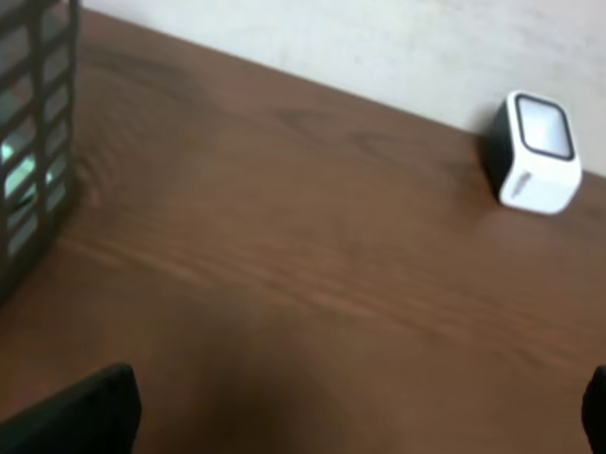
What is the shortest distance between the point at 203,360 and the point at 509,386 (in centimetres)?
22.1

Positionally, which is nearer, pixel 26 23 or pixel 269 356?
pixel 26 23

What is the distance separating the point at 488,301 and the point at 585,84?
13.22 inches

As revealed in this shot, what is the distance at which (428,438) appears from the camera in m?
0.29

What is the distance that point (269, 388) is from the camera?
0.30 meters

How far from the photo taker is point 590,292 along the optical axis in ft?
1.42

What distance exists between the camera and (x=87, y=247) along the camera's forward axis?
34.2 centimetres

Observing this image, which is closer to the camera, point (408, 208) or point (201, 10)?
point (408, 208)

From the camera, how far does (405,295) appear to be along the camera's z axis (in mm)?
376

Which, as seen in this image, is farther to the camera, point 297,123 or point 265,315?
point 297,123

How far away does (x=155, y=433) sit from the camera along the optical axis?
266 mm

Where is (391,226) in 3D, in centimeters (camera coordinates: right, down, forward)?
(8.3, -0.1, 43.1)

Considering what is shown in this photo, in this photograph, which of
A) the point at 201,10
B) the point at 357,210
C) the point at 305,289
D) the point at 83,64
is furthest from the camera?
the point at 201,10

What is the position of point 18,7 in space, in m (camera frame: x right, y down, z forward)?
(-0.110, -0.086, 0.195)

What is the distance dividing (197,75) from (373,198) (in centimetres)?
24.4

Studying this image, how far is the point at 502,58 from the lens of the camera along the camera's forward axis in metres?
0.53

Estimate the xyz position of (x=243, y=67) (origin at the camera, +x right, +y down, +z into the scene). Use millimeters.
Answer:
(-69, -191, 573)

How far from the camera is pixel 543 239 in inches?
18.71

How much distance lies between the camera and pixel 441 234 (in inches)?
17.30

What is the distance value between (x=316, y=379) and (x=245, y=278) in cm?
9.2

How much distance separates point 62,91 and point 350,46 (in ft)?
1.24

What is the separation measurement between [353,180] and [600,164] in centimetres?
38.6

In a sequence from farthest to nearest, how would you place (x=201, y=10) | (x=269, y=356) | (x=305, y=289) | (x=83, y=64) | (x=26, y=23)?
(x=201, y=10), (x=83, y=64), (x=305, y=289), (x=269, y=356), (x=26, y=23)
